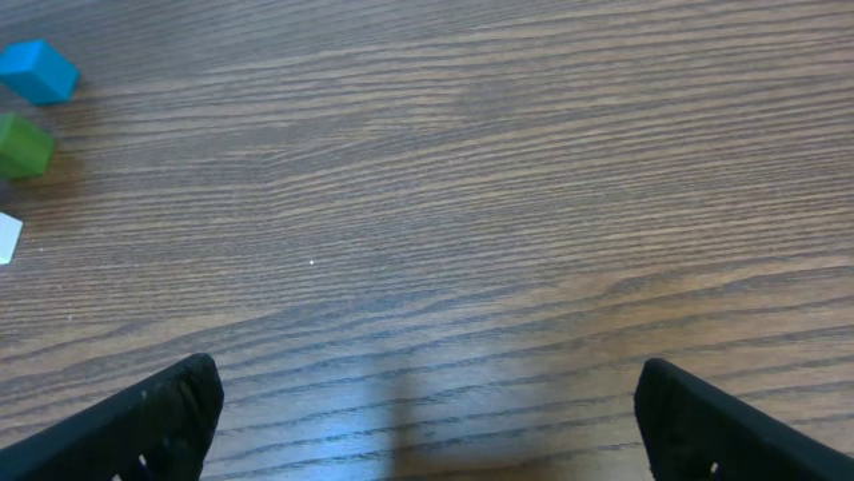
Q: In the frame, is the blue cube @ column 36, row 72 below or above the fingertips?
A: above
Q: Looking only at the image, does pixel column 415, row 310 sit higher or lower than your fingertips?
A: higher
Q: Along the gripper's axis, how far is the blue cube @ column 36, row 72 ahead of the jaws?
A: about 8.4 inches
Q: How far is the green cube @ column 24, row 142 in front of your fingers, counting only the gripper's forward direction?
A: about 6.8 inches
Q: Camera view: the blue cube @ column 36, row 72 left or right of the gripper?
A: left
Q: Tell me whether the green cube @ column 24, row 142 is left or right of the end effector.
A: left
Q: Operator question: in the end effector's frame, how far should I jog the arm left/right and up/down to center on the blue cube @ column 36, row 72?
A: left 9.8 inches, up 1.6 inches
